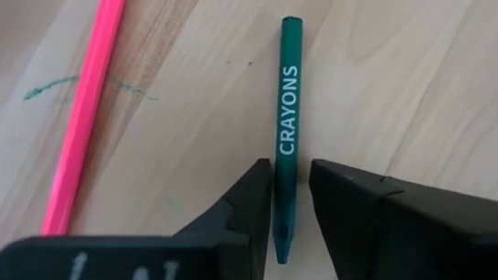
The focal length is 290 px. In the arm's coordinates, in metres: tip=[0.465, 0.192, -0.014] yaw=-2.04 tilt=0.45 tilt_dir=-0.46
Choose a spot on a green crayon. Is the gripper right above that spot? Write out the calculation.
Green crayon: pixel (287, 133)
Spot straight below the gripper: (292, 176)
Gap right in the image ≈ -0.003 m
Gap up in the image ≈ 0.014 m
Image right, in the arm's axes = (cos(yaw), sin(yaw)) = (cos(-2.04), sin(-2.04)) = (-0.452, -0.892)
Image up, in the arm's axes = (-sin(yaw), cos(yaw)) = (0.892, -0.452)
Move = gap right · image right + gap up · image up = -0.003 · (-0.452, -0.892) + 0.014 · (0.892, -0.452) = (0.014, -0.004) m
New position = tip + move = (0.465, 0.192) + (0.014, -0.004) = (0.479, 0.188) m
Length of the move = √(0.014² + (-0.004)²) = 0.015 m
Lined up (within 0.02 m)? 0.015 < 0.02, so yes
